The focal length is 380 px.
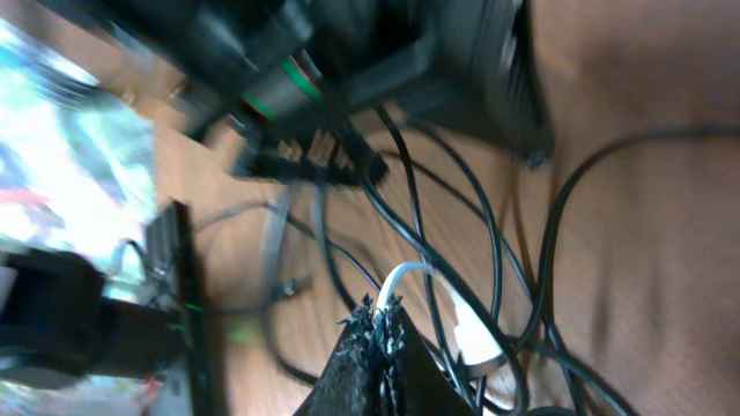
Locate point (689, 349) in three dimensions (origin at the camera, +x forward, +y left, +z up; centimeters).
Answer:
(18.0, -15.6, -6.9)

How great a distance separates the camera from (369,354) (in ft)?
0.244

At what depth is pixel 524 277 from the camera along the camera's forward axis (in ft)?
0.766

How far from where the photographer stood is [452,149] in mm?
308

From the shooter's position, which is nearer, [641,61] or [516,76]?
[516,76]

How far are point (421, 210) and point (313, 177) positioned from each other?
0.135 meters

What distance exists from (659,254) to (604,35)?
6.87 inches

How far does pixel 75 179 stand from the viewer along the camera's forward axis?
30.56 inches

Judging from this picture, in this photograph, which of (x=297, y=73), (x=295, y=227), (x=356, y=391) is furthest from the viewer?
(x=295, y=227)

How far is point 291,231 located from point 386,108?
29.6 centimetres

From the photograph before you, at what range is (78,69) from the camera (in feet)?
2.164

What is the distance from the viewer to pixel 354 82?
0.294 feet

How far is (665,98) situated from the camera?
236 mm

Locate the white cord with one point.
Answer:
(407, 269)

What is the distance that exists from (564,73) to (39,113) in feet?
2.788

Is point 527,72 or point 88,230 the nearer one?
point 527,72

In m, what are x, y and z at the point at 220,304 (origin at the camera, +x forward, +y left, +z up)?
(0.382, 0.149, -0.100)

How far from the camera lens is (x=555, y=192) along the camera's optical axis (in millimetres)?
247
